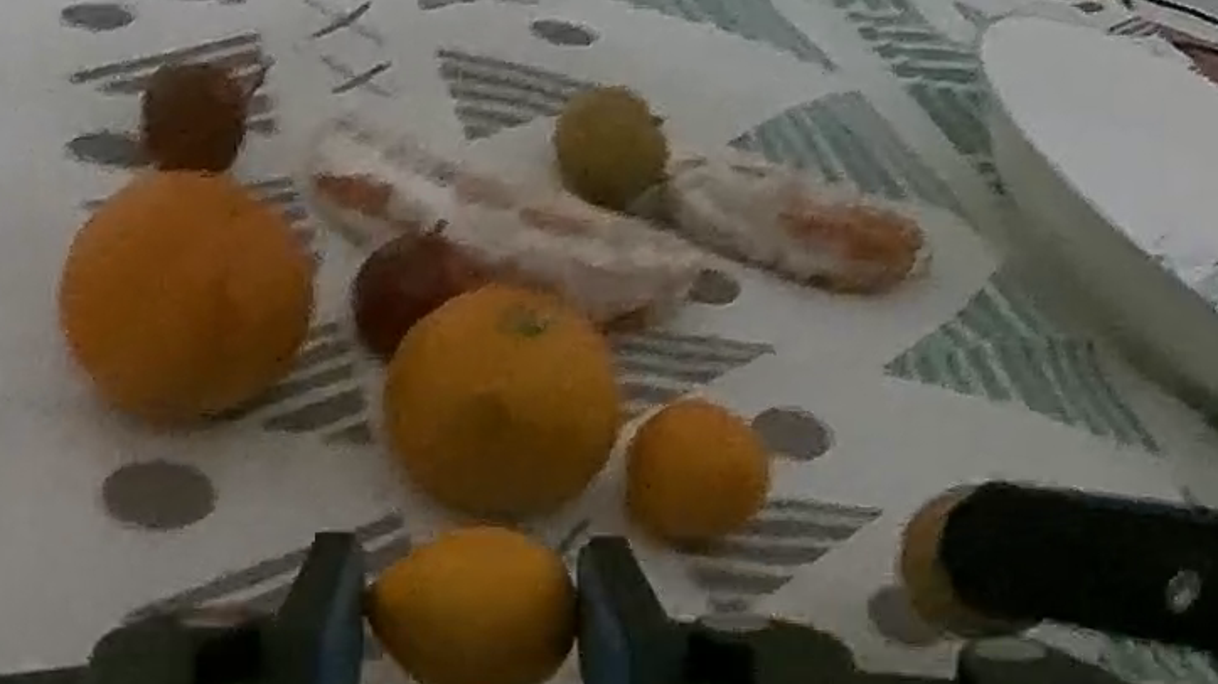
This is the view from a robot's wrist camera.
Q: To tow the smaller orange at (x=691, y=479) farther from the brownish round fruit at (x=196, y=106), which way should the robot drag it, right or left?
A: right
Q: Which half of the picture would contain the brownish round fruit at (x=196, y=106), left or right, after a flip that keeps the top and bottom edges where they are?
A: right
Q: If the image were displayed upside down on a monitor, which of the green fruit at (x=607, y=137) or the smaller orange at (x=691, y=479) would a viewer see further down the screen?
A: the green fruit
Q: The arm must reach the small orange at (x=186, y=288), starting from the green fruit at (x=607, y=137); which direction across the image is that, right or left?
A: left
